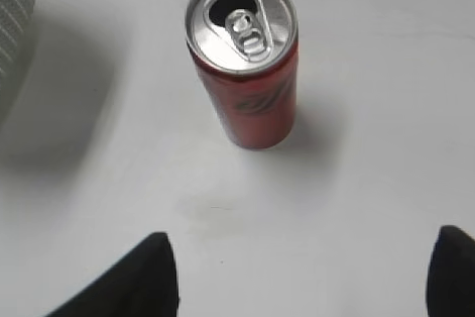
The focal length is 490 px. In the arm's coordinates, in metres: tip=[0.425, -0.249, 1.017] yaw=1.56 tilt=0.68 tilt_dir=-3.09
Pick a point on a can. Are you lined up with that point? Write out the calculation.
Can: at (244, 59)
Spot straight below the gripper: (318, 286)
Gap right in the image ≈ -0.031 m
Gap up in the image ≈ 0.104 m
Image right, in the arm's axes = (cos(yaw), sin(yaw)) = (cos(1.56), sin(1.56)) = (0.011, 1.000)
Image up, in the arm's axes = (-sin(yaw), cos(yaw)) = (-1.000, 0.011)
Move = gap right · image right + gap up · image up = -0.031 · (0.011, 1.000) + 0.104 · (-1.000, 0.011) = (-0.104, -0.030) m
New position = tip + move = (0.425, -0.249) + (-0.104, -0.030) = (0.321, -0.279) m
Length of the move = √((-0.104)² + (-0.030)²) = 0.108 m
Lined up (within 0.02 m)? 0.108 ≥ 0.02, so no
